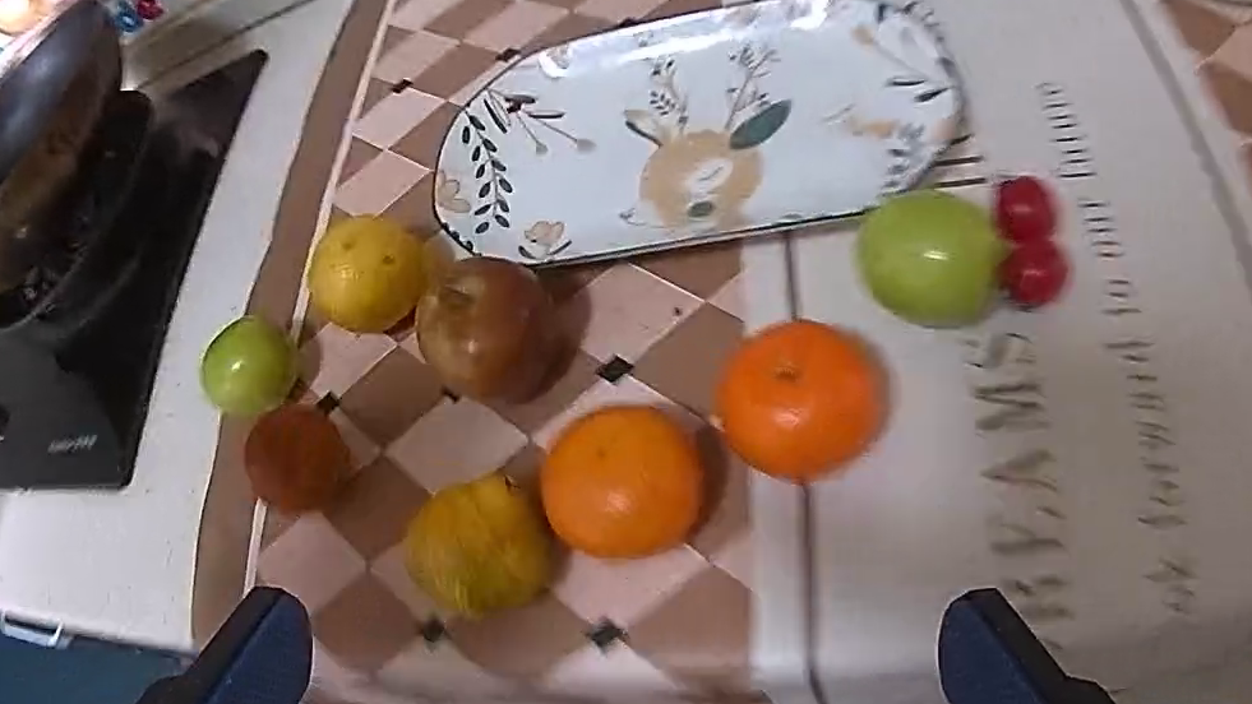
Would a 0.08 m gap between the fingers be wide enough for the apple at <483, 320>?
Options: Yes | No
Yes
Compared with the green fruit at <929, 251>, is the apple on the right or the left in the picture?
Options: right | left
left
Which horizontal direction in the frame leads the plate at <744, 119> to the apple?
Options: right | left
left
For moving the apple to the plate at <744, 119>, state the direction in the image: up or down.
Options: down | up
up
